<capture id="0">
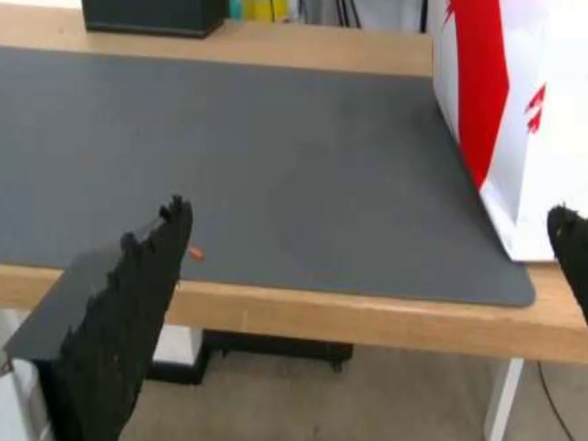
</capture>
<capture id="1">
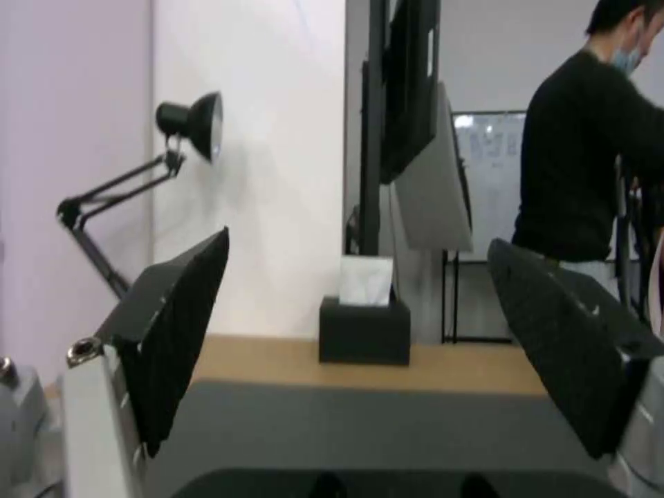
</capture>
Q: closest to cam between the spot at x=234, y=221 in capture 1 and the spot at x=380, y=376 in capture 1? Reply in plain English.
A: It looks like the spot at x=380, y=376 in capture 1 is nearer.
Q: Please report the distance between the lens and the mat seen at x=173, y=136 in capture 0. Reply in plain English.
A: Looks like 45.4 centimetres.
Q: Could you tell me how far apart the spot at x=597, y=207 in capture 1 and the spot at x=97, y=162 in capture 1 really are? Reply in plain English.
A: It's about 168.9 centimetres.
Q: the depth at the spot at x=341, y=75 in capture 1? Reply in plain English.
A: Around 90.7 centimetres.
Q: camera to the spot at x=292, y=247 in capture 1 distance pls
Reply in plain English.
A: Depth: 93.5 centimetres.
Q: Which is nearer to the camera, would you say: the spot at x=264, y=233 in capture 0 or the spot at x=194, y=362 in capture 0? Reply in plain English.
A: The spot at x=264, y=233 in capture 0 is closest.
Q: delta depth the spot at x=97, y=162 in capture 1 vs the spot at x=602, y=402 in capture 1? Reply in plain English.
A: About 87.6 centimetres.
